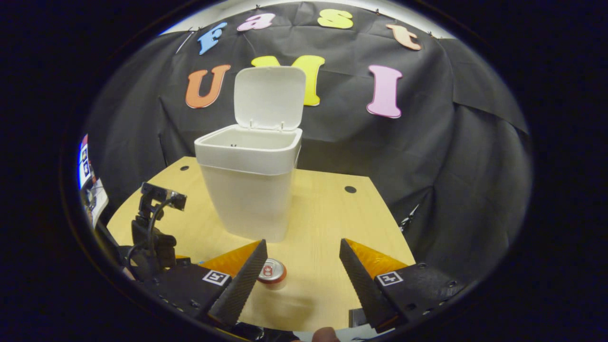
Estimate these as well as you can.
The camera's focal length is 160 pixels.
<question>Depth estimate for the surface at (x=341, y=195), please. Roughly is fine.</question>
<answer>61 cm</answer>
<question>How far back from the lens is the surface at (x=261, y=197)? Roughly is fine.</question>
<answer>28 cm</answer>
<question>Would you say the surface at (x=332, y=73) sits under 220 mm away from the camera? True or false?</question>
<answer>false</answer>
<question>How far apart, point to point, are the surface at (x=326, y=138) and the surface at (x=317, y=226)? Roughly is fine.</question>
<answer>44 cm</answer>
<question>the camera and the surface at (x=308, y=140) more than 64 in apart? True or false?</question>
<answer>false</answer>
